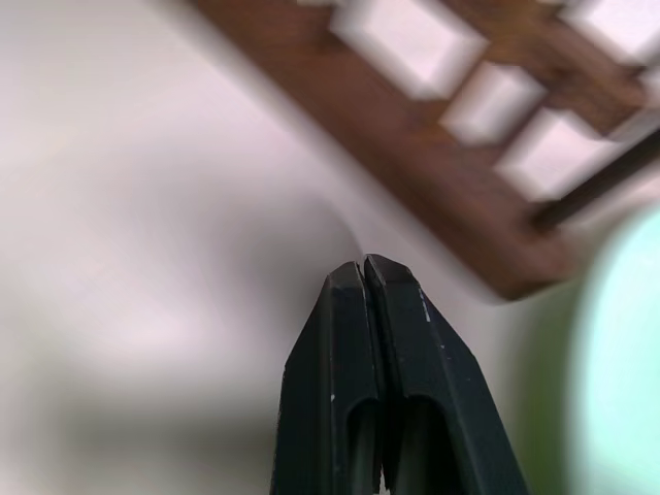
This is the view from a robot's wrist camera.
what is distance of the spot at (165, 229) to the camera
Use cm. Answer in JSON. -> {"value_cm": 10.0}
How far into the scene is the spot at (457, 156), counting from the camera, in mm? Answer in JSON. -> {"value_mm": 110}
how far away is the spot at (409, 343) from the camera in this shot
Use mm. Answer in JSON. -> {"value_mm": 64}
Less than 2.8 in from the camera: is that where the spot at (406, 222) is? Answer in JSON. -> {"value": false}
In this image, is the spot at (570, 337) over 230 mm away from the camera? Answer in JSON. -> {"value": false}
